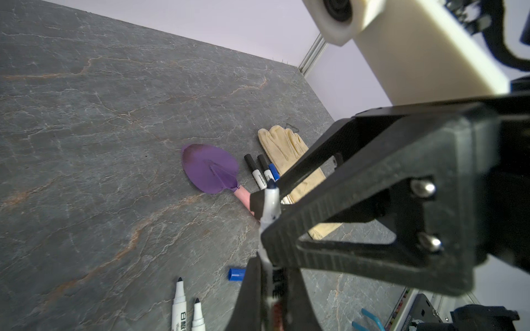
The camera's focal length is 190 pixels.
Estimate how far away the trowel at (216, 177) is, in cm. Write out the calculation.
Actual span ~ 6.9 cm
Opposite edges: (210, 193), (227, 152)
Span in pixels = sqrt((227 - 210)**2 + (193 - 152)**2) = 44 px
Distance = focal length * actual span / span in pixels = 190 * 6.9 / 44 = 29.8 cm
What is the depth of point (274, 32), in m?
0.60
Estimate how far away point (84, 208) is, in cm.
20.9
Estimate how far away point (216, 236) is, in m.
0.26
